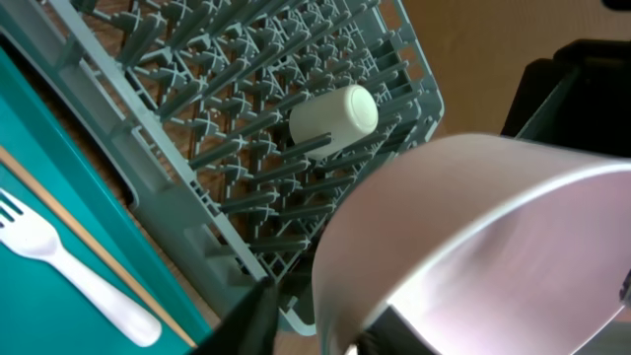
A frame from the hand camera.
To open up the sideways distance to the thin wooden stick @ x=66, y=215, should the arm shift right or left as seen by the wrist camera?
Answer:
Right.
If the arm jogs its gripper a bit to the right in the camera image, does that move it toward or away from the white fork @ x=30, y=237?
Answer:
Away from.
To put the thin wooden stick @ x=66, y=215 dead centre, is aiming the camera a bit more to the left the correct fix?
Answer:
Yes.
